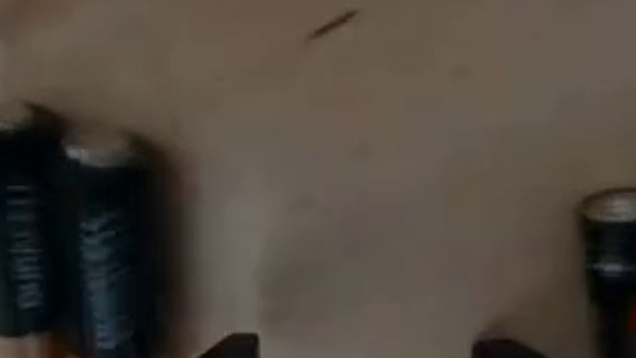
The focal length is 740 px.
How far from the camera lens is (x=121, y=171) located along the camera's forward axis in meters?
0.100

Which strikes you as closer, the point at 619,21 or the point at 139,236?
the point at 619,21

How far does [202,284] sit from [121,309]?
0.041 feet

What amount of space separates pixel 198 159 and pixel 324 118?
0.019 metres

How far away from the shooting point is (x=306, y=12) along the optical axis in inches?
3.51

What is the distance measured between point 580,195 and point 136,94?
0.058 meters

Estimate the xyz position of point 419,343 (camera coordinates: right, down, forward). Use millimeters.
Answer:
(15, 24, 104)

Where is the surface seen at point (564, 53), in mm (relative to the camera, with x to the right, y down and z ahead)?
(28, -14, 84)

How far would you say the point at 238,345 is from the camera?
99 mm

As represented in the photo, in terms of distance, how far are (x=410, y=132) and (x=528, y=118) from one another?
0.55 inches

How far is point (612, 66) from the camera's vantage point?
0.084m

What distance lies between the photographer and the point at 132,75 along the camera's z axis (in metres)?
0.097

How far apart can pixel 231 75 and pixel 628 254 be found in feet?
0.176

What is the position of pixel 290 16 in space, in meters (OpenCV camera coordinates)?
(-0.003, -0.019, 0.090)

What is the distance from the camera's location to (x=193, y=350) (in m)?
0.114

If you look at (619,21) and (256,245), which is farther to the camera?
(256,245)

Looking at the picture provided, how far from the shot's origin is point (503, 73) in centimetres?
8.7

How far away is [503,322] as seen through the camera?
10.0cm

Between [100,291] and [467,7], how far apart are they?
0.064 meters

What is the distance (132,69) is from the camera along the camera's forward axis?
0.097 metres
